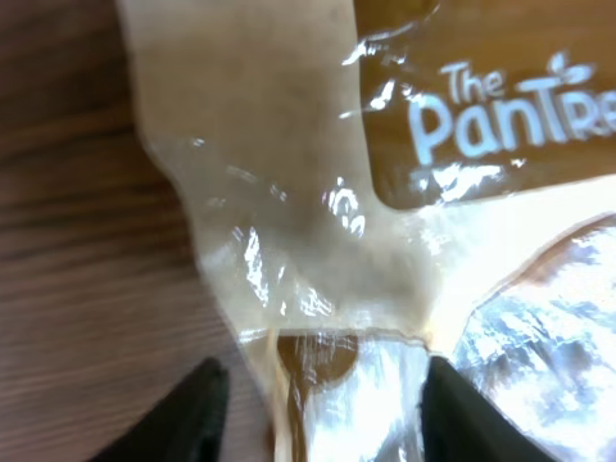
Looking at this photo, what's the depth of the point at 530,190? Give it in centimeters. Format: JSON
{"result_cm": 11.1}

Give me the depth of the point at 352,72. Give it in centimeters. Format: JSON
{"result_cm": 9.5}

Please report the distance between the lens and the point at 254,73. Give it in centimeters. Format: JSON
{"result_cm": 9.4}

What depth would a depth sensor at the camera report for the point at 159,125? Give it in centimeters. Format: JSON
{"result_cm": 9.7}

What's the distance to the point at 238,344 from the camera position? Give it in centimeters. Format: JSON
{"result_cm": 12.5}

I'd like the distance from the camera to the point at 57,368. Give it in centimeters. Format: JSON
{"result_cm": 12.4}

Is the point at 272,186 out past 20 cm from the camera? Format: JSON
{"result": false}

